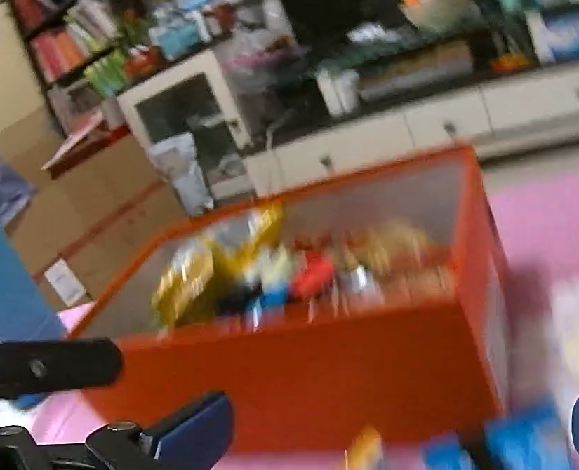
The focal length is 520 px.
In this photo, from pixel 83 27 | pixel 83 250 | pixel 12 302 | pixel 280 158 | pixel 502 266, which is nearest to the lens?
pixel 502 266

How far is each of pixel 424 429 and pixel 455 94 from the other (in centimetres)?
134.6

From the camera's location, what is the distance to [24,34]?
2.235 m

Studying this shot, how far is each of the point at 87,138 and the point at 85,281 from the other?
0.664 meters

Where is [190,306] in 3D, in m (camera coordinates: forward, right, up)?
(0.334, -0.065, -0.045)

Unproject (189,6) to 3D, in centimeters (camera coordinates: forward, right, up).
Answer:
(202.9, -45.5, 94.7)

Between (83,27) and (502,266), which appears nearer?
(502,266)

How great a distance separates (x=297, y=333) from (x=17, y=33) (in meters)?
2.670

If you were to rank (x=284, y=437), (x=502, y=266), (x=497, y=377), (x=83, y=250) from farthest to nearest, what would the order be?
(x=83, y=250) → (x=502, y=266) → (x=284, y=437) → (x=497, y=377)

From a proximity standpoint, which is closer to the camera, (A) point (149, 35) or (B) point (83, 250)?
(B) point (83, 250)

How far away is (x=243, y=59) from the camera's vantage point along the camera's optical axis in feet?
5.716

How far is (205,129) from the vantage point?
76.48 inches

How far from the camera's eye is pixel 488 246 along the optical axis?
0.295m

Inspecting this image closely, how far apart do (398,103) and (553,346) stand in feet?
4.369

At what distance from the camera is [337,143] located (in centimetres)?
162.4

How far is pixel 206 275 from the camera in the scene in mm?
321

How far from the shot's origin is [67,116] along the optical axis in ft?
7.748

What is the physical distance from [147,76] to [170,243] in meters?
1.601

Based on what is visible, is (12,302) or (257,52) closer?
(12,302)

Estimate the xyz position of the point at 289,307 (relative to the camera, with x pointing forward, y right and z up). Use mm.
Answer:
(323, 0, -45)

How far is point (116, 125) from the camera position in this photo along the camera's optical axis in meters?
1.971

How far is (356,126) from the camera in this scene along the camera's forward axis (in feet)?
5.173

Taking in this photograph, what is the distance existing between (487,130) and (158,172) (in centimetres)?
109.7
